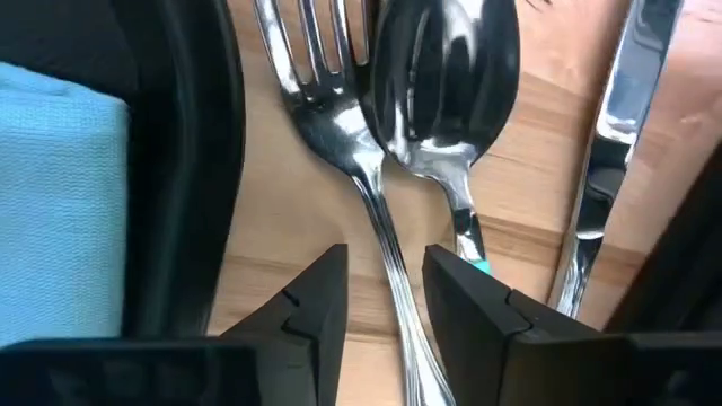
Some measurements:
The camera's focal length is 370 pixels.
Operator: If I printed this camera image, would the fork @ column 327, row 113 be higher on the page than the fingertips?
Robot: Yes.
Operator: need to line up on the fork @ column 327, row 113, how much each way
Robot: The horizontal and vertical correction to target the fork @ column 327, row 113 is 1.9 centimeters left and 4.4 centimeters up.
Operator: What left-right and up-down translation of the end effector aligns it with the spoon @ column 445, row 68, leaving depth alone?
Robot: Pointing the fingers straight at the spoon @ column 445, row 68 calls for a shift of 1.1 centimeters right and 5.5 centimeters up.
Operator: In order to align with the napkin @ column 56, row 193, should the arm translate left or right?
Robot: To grasp the napkin @ column 56, row 193, the jaws have to slide left.
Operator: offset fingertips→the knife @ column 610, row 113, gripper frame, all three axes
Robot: For the tool tip to get to the knife @ column 610, row 113, move it 6.4 centimeters right, 4.3 centimeters up and 1.5 centimeters forward.
